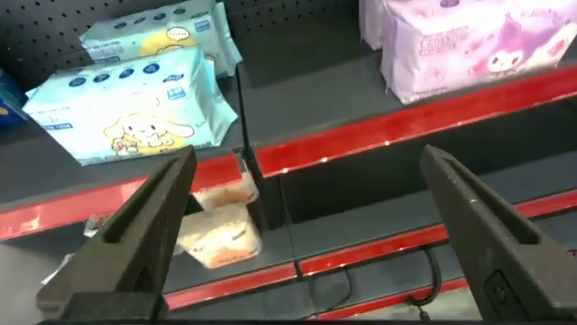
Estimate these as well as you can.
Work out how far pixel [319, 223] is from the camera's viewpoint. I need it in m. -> Depth: 0.752 m.
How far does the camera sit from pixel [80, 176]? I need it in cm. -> Depth: 39.8 cm.
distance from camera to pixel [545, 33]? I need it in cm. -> I'd say 33.4 cm.
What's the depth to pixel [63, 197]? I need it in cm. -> 39.1 cm or so.
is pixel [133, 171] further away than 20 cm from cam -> yes
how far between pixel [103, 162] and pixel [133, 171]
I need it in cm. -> Roughly 5.6 cm in a straight line.
